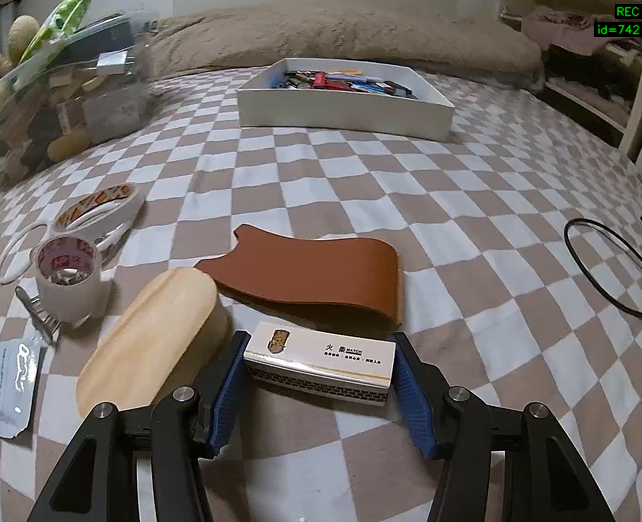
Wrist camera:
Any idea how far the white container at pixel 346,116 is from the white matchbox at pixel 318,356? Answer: About 29.8 cm
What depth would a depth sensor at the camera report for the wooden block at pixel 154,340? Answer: About 9.8 cm
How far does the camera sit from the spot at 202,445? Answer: About 6.0 cm
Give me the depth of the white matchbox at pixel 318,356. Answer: About 10.0 cm
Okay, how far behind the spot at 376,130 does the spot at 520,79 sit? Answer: About 38.3 cm
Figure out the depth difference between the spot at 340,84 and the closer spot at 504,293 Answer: About 31.5 cm
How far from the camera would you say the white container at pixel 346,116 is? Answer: About 31.2 cm
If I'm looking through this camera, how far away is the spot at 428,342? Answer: About 12.9 cm
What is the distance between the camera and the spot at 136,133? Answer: About 34.0 cm
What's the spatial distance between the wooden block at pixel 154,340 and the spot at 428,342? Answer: About 12.2 cm
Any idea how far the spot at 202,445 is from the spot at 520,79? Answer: About 121.9 cm
